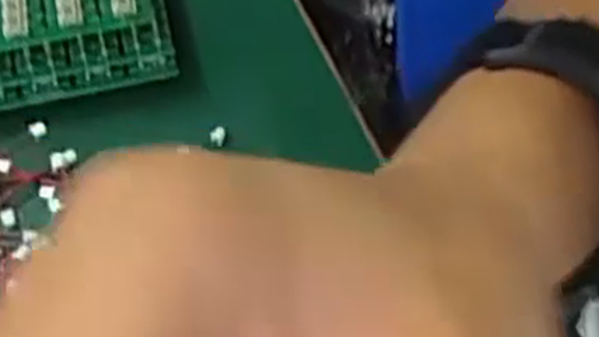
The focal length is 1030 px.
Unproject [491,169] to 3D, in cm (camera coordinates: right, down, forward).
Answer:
(3.4, 0.0, 18.5)

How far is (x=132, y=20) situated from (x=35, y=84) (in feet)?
0.127

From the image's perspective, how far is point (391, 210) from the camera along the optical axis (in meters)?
0.145

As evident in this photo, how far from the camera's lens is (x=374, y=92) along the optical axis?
842 mm

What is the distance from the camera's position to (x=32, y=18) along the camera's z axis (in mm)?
336

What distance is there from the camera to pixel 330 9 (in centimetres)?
79.9

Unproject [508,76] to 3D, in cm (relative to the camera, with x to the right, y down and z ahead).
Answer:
(4.5, -2.0, 22.0)

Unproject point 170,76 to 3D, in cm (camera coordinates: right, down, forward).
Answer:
(-4.4, -3.1, 34.5)

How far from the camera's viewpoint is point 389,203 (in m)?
0.145

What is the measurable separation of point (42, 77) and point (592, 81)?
0.618 feet

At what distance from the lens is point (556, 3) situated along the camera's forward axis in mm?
329

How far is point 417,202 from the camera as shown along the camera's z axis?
5.80 inches

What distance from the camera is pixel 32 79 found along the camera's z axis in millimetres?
338

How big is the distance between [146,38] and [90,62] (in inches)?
0.80

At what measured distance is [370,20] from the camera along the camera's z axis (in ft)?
2.727
